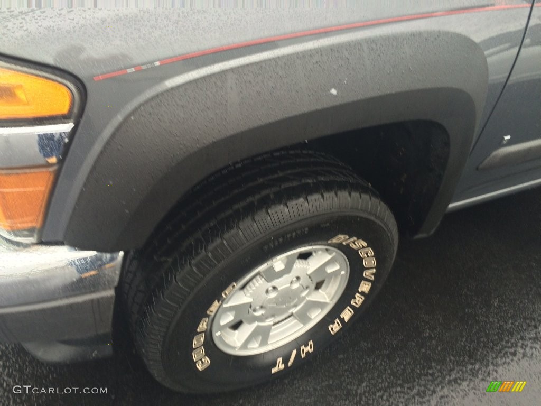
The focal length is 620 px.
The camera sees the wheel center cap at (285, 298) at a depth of 70 inches.
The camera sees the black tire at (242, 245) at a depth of 59 inches.
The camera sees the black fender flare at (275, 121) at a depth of 53 inches.
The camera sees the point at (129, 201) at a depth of 53 inches.
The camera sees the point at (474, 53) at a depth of 59 inches.
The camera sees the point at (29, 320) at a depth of 58 inches.
